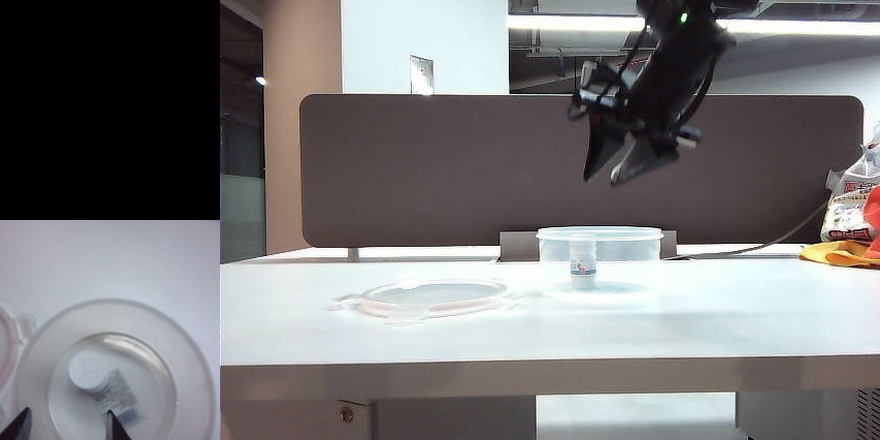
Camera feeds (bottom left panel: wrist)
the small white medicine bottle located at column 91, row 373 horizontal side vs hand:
right
